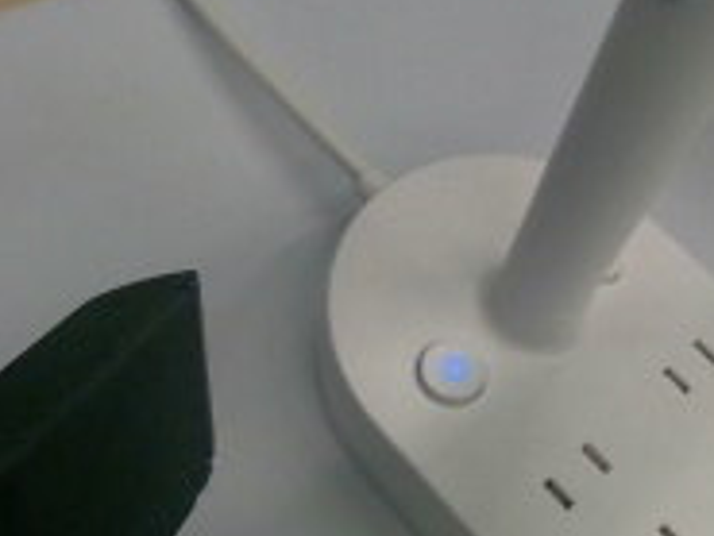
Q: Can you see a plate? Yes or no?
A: no
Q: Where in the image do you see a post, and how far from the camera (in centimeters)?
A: x=623, y=86, 13.1 cm
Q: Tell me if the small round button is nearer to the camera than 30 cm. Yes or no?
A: yes
